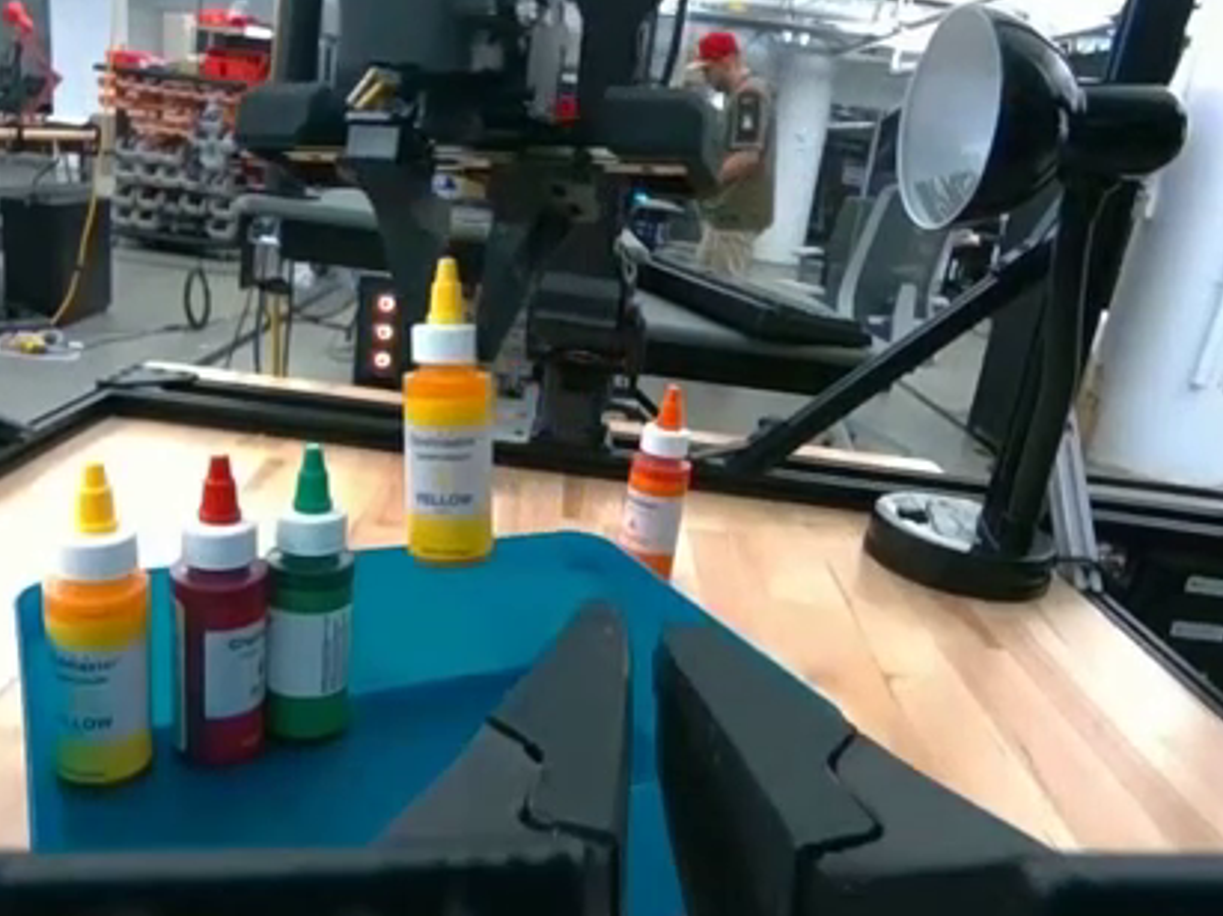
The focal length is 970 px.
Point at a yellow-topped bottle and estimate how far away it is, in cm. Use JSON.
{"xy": [447, 385], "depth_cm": 37.9}
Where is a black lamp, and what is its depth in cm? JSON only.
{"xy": [1010, 129], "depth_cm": 59.2}
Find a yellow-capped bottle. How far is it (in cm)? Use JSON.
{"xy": [90, 593], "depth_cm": 34.1}
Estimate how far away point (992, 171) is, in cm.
60.4
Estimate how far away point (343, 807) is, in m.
0.378
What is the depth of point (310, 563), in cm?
39.7
